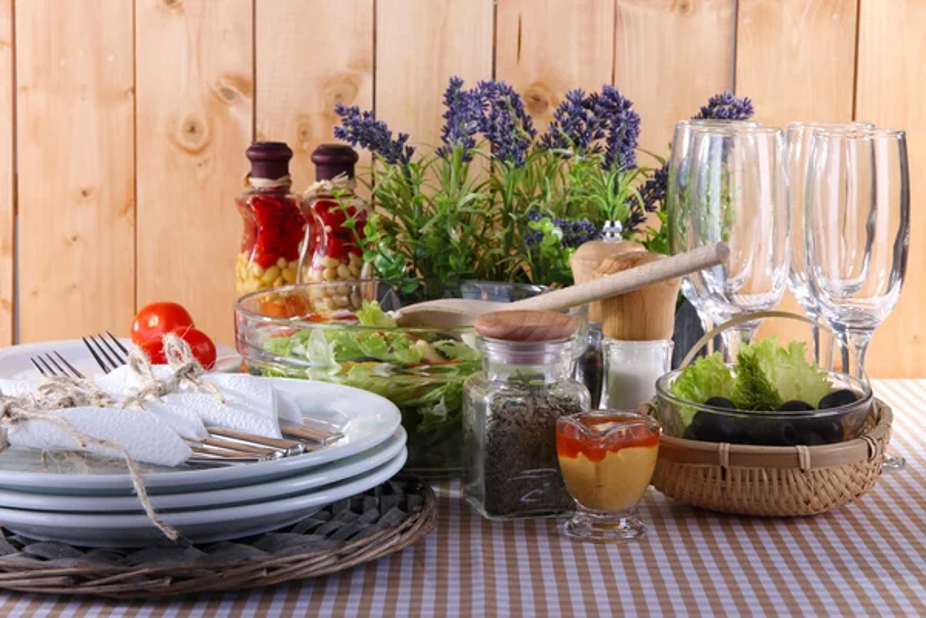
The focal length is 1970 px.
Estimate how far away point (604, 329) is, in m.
1.268
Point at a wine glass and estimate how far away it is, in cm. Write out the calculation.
Position in the image: (857, 234)
Edges: (857, 132), (888, 468)
Size in pixels = sqrt((888 - 857)^2 + (468 - 132)^2) = 337 px
Actual size: about 20.5 cm
Distance = focal length * actual size / size in pixels = 1970 * 20.5 / 337 = 119.8 cm
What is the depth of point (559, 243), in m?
1.371
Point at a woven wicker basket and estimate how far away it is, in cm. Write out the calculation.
Position in the image: (773, 471)
Edges: (653, 484), (882, 459)
Size in pixels = sqrt((882 - 653)^2 + (484 - 459)^2) = 230 px
Actual size: about 13.3 cm
Distance = focal length * actual size / size in pixels = 1970 * 13.3 / 230 = 113.9 cm
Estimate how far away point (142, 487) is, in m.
0.999
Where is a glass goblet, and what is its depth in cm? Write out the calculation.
Position in the image: (798, 209)
Edges: (811, 122), (817, 360)
Size in pixels = sqrt((817 - 811)^2 + (360 - 122)^2) = 238 px
Actual size: about 15.3 cm
Distance = focal length * actual size / size in pixels = 1970 * 15.3 / 238 = 126.6 cm
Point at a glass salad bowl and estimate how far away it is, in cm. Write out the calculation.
Position in the image: (377, 351)
Edges: (235, 311), (584, 351)
Size in pixels = sqrt((584 - 235)^2 + (351 - 311)^2) = 351 px
Actual size: about 21.7 cm
Distance = focal length * actual size / size in pixels = 1970 * 21.7 / 351 = 121.8 cm
